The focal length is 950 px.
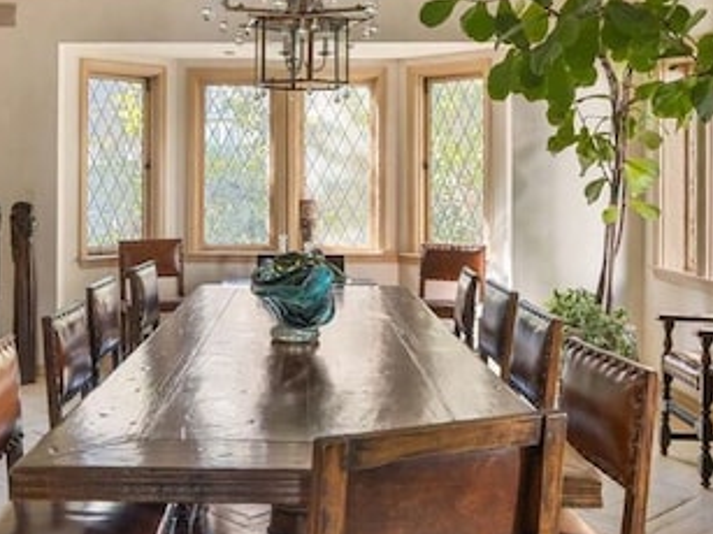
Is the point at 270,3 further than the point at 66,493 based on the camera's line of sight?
Yes

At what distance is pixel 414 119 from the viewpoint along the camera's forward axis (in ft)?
22.7

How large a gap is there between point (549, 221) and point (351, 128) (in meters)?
1.70

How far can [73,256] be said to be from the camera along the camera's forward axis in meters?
6.30

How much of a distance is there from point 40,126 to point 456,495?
5.18m

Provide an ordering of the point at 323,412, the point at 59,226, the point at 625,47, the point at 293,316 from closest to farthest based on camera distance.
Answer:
the point at 323,412 < the point at 293,316 < the point at 625,47 < the point at 59,226

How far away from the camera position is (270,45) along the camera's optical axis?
594 cm

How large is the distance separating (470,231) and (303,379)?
182 inches

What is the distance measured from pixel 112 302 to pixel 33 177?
314cm

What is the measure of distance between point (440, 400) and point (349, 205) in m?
5.07

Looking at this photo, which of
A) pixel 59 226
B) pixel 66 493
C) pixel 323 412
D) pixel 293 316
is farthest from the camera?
pixel 59 226

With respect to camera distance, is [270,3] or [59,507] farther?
[270,3]

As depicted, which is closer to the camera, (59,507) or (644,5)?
(59,507)

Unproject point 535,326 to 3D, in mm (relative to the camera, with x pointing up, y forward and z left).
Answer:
(-154, 2624, -475)

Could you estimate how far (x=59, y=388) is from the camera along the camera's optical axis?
8.16ft

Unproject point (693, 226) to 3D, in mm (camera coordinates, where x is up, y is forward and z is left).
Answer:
(239, 5511, -1883)

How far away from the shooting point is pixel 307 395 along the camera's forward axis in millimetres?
2131

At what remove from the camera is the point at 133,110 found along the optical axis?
6.76m

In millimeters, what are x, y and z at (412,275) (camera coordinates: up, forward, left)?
(-51, 7033, -397)

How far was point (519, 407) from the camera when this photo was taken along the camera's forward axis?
2.11 meters

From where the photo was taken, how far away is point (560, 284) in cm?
626

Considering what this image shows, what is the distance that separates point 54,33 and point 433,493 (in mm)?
5304

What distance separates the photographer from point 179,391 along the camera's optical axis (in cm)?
215
